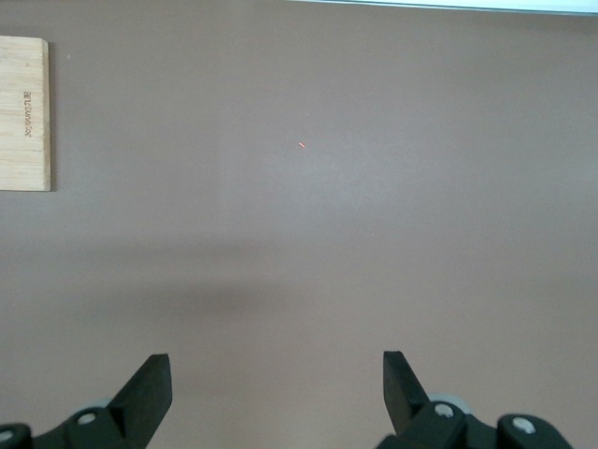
Pixel column 194, row 195 lies at roughly 604 mm from the camera.
Pixel column 422, row 16 sits 607 mm from the camera.
Pixel column 475, row 209 and pixel column 501, row 33 are 305 mm apart.
Pixel column 222, row 333 lies at roughly 622 mm from the camera.
Measured point to point, pixel column 197, row 346 and pixel column 194, row 195 are 258 mm apart.
The range from the camera to pixel column 197, row 346 is 621 mm.
